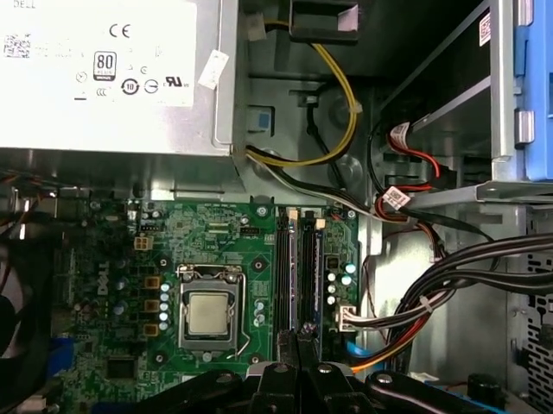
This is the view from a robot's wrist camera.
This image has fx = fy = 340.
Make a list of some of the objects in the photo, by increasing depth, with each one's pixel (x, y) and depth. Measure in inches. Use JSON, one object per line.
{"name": "black cooling fan", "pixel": [26, 266], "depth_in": 8.0}
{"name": "black cable bundle", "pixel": [446, 275], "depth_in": 8.7}
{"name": "red cable", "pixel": [412, 331], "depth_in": 8.8}
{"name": "red cable", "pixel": [417, 187], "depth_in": 8.9}
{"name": "red cable", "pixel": [393, 145], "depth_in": 9.2}
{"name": "red cable", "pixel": [378, 205], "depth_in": 10.1}
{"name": "silver CPU processor", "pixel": [212, 302], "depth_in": 10.5}
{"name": "green motherboard", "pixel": [153, 297], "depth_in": 10.6}

